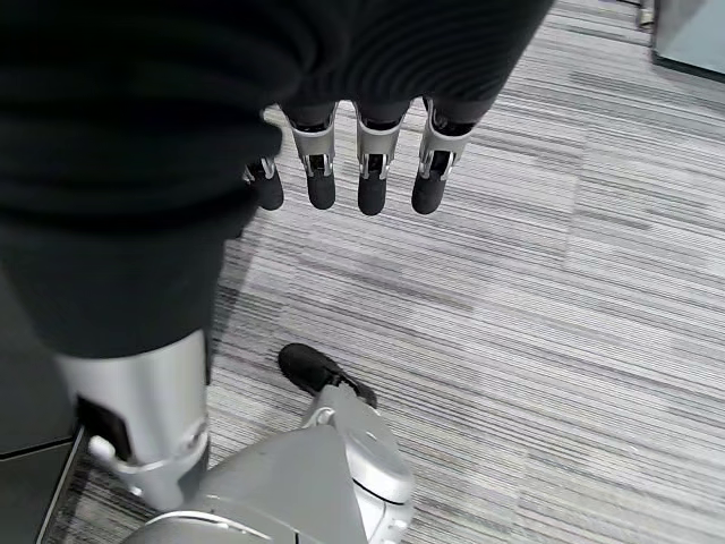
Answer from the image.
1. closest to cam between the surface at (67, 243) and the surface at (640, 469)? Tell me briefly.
That would be the surface at (67, 243).
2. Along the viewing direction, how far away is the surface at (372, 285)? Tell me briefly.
64.3 centimetres from the camera.
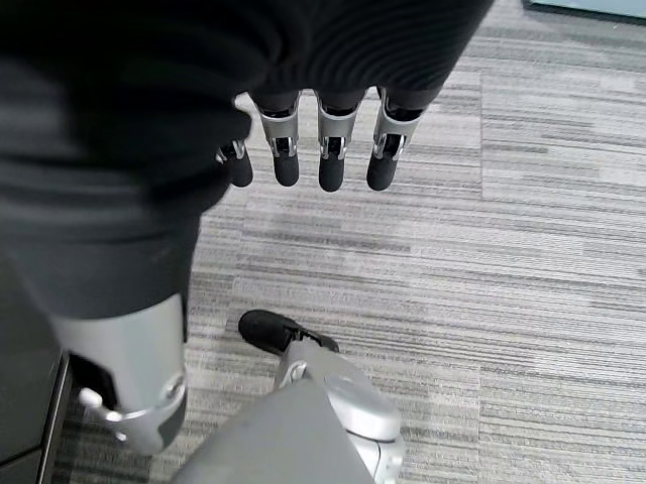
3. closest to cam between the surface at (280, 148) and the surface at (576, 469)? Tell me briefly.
That would be the surface at (280, 148).
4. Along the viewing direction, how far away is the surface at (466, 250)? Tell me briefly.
60.1 centimetres from the camera.
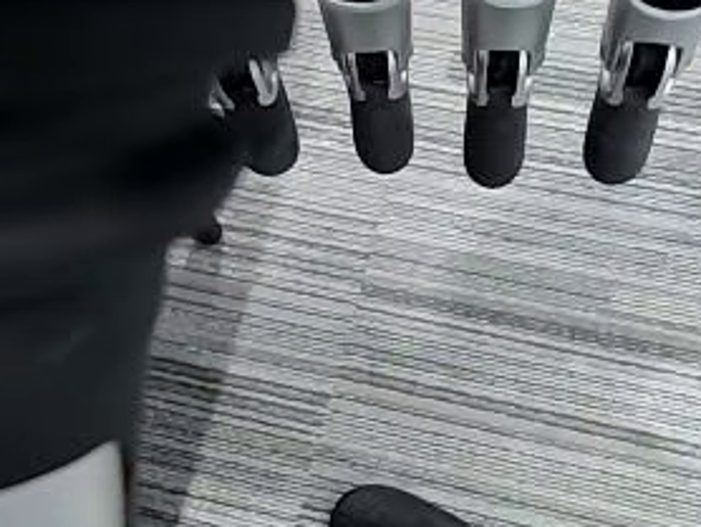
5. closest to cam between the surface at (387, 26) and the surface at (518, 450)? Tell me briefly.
That would be the surface at (387, 26).
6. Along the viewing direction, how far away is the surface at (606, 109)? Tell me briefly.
16.3 centimetres from the camera.
